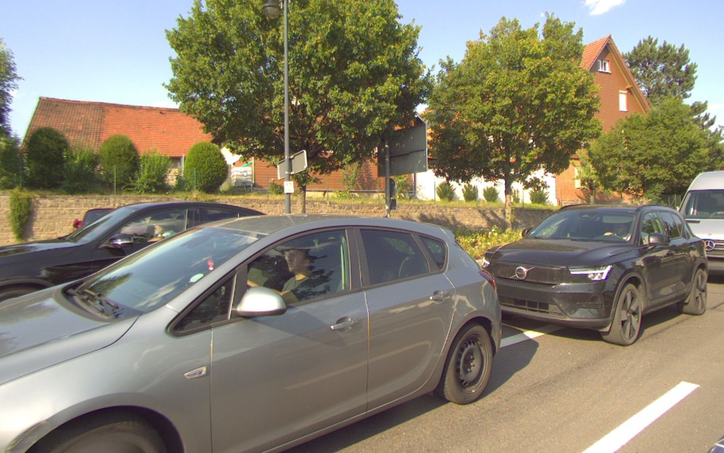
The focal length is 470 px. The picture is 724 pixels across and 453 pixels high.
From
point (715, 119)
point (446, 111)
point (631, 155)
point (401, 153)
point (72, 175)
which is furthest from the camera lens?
point (715, 119)

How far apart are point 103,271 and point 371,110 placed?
31.0 ft

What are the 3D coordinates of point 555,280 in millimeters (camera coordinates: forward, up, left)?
(5486, -590, -2213)

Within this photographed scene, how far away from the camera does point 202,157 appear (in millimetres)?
22056

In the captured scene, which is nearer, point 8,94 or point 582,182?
point 8,94

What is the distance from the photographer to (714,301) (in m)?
8.18

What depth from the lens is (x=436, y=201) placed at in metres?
28.5

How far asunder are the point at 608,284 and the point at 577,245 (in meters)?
0.54

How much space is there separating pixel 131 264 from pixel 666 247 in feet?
20.7

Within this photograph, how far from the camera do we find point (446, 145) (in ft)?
59.8

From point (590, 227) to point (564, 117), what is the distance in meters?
10.6

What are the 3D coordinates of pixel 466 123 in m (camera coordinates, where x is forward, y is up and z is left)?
(17.91, 3.78, -3.97)

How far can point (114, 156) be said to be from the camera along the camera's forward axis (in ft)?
67.8

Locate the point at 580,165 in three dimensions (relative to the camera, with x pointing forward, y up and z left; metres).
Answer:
(34.78, 4.35, -15.90)

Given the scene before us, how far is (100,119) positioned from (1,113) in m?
20.8

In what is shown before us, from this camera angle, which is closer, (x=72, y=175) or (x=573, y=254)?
(x=573, y=254)

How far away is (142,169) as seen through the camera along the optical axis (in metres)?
21.3

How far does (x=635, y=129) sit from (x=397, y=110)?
1700 centimetres

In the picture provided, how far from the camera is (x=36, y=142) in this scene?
19.4 metres

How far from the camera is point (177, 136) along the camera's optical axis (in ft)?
127

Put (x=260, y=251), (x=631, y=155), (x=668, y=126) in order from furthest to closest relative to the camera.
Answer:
(x=631, y=155) → (x=668, y=126) → (x=260, y=251)

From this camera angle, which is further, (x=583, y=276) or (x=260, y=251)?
(x=583, y=276)

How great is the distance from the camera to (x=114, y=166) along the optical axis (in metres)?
20.5
